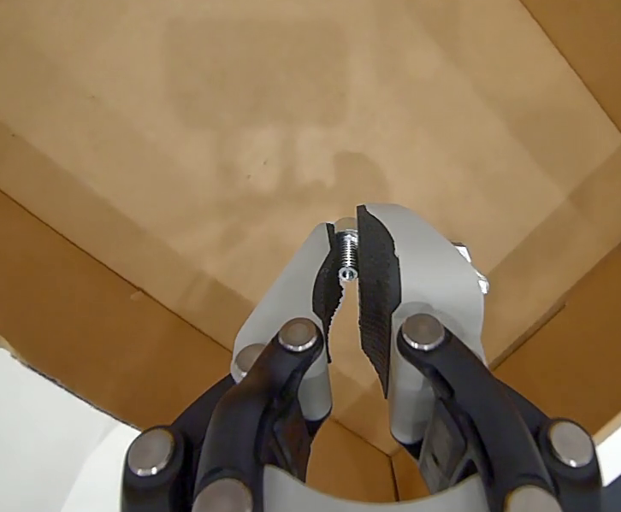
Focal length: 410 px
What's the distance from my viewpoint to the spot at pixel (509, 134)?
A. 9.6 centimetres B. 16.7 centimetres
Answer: B
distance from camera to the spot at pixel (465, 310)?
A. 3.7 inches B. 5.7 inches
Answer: A
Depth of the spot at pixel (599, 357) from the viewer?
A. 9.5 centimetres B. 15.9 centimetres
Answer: B
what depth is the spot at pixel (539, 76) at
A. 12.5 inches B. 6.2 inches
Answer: B
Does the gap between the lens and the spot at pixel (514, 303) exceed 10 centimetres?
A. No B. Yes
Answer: B
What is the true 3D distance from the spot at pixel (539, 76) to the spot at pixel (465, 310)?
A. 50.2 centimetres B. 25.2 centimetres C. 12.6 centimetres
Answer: C
